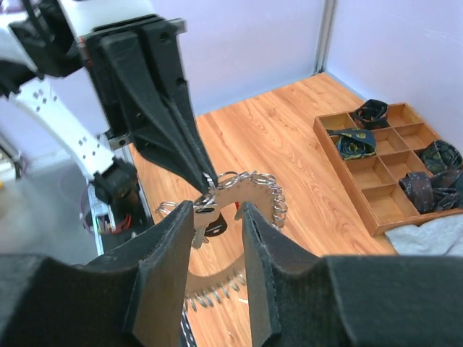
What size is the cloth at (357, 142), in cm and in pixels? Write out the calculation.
Physical size ~ 8.6 cm
Endpoints: (336, 145), (374, 141)
Apparent size = sqrt((374 - 336)**2 + (145 - 141)**2) = 38 px
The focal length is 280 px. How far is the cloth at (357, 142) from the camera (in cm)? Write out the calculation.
Depth = focal length * physical size / apparent size = 280 * 8.6 / 38 = 63.4 cm
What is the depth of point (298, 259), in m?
0.075
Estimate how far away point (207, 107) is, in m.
0.945
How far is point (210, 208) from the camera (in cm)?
21.7
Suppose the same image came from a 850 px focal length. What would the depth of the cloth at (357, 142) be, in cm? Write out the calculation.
Depth = focal length * physical size / apparent size = 850 * 8.6 / 38 = 192.4 cm
